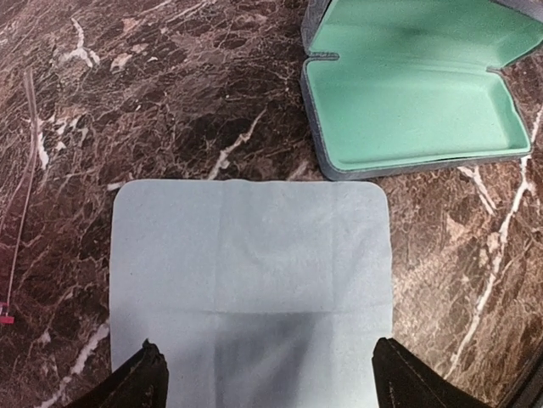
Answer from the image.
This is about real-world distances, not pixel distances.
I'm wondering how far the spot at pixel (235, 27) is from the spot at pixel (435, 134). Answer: approx. 14.0 centimeters
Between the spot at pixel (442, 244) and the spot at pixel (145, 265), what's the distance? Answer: approx. 15.4 centimeters
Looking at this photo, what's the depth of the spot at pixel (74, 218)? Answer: approx. 13.1 centimeters
